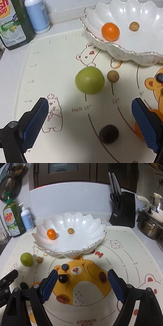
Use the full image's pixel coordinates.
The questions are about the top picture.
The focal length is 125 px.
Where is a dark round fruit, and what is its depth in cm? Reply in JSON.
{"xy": [109, 133], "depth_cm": 14.8}
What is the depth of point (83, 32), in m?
0.363
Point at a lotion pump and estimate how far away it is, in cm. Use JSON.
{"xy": [36, 9], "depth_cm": 32.7}
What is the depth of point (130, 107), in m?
0.192
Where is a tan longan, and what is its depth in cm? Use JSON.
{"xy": [113, 75], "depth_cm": 21.9}
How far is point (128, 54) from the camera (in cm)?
19.9
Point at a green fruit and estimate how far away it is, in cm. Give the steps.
Location: (89, 80)
Opposite edges: (79, 70), (100, 91)
Apparent size = √((100 − 79)² + (91 − 70)²) = 30 px
True size ≈ 4.7 cm
Distance = focal length × true size ÷ apparent size = 125 × 4.7 ÷ 30 = 19.6 cm
